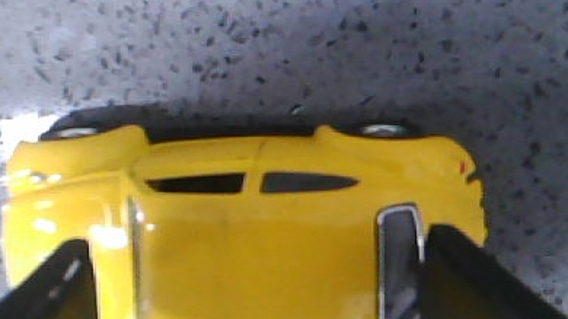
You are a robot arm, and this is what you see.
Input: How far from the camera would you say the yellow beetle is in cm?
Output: 13.1 centimetres.
